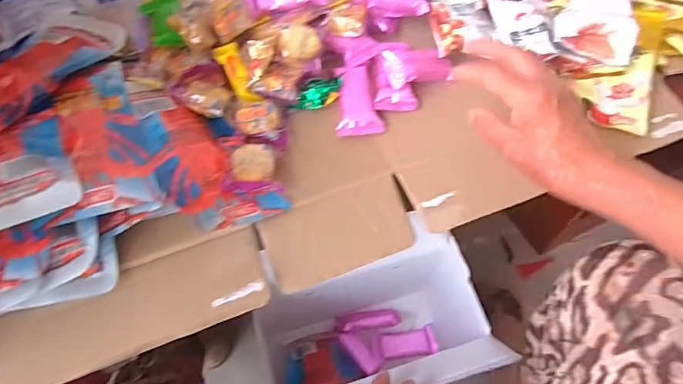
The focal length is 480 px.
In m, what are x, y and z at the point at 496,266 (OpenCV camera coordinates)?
(0.287, 0.136, 0.921)

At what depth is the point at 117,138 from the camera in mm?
432

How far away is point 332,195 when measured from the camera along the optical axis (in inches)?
18.27

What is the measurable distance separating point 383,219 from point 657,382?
24.0 cm

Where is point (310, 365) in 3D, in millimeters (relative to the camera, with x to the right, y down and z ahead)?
(-46, 253, 724)

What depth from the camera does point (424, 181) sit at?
47.3 centimetres

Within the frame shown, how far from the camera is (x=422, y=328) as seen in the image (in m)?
0.761

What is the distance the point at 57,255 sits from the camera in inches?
14.32

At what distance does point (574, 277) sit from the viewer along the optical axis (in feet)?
1.448

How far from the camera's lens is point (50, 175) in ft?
1.242

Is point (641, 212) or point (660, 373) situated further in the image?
point (660, 373)

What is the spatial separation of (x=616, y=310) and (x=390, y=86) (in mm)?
278

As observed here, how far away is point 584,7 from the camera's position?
0.512m

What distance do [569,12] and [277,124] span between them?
1.097ft

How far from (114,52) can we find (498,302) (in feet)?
2.362

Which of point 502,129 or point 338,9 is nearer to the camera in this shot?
point 502,129

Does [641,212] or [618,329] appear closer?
[641,212]

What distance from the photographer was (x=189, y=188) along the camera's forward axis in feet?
1.421

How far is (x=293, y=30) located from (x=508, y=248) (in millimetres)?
667

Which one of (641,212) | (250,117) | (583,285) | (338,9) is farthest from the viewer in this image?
(338,9)

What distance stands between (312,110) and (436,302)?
42.7cm

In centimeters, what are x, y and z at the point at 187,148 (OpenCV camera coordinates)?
(-14.8, -4.2, 45.7)

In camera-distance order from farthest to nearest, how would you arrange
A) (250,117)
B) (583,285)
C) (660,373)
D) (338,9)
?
1. (338,9)
2. (250,117)
3. (583,285)
4. (660,373)
